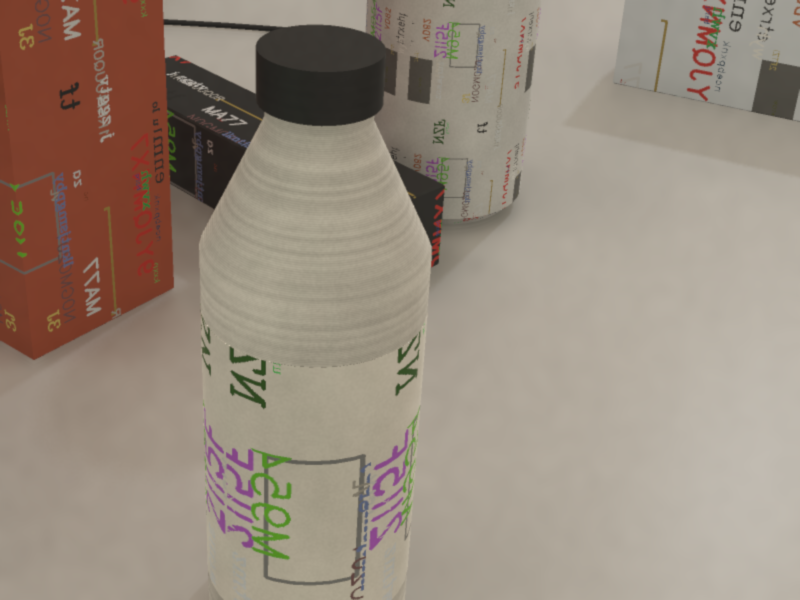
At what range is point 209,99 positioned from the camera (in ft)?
1.989

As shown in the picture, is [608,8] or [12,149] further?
[608,8]

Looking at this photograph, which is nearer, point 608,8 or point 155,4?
point 155,4

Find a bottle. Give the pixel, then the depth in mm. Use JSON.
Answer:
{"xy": [313, 336], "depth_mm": 311}

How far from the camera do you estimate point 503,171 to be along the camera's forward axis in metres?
0.589

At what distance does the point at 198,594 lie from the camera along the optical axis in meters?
0.392

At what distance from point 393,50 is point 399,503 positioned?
0.259m

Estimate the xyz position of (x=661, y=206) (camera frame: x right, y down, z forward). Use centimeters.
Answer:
(12.4, -4.4, 62.5)

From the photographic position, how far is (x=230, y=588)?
0.364 meters

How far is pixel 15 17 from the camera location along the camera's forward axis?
42.5 cm

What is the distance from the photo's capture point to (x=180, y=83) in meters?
0.620

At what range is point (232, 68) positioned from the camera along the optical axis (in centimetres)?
74.2

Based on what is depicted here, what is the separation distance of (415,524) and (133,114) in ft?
0.601

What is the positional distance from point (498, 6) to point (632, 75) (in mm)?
224

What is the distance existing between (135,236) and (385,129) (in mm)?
129

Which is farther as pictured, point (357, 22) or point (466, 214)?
point (357, 22)

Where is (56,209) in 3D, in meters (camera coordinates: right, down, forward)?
(-0.122, -0.032, 0.470)

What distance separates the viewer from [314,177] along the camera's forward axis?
0.996 ft
